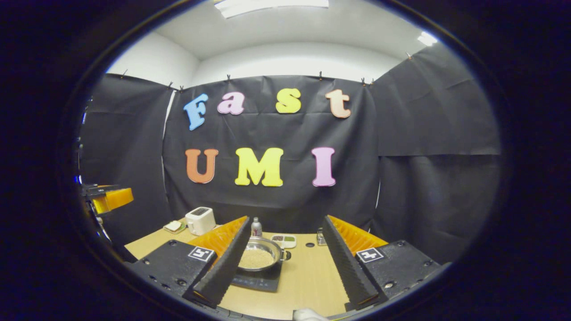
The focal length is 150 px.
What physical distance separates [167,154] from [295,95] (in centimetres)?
135.9

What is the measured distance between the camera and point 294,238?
2.563 ft

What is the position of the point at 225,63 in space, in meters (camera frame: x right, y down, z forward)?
(-0.734, -1.370, 1.200)

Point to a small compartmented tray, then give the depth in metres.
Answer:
[283,240], 0.758 metres

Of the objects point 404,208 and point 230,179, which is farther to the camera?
point 230,179

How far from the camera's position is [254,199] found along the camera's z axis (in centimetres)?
100.4

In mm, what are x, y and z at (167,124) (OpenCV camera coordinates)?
(-1239, -469, 1060)

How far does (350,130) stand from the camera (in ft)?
3.13

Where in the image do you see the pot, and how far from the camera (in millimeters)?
(259, 254), 564 millimeters

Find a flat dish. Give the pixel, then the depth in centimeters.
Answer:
(174, 226), 68.3 centimeters

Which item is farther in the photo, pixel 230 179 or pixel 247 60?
pixel 247 60

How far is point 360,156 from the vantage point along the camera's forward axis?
3.136 ft

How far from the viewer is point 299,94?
104.6cm

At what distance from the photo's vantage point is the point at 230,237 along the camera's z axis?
102mm

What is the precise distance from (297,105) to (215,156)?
0.79 metres

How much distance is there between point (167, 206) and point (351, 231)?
5.035ft

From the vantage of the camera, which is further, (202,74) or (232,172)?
(202,74)

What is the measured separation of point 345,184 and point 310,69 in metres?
1.23

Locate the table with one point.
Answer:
(308, 276)

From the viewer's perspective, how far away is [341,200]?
95.0 cm

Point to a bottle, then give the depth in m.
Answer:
(256,227), 0.738 m

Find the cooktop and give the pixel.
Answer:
(256, 280)

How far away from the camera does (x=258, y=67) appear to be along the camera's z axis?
115.0cm
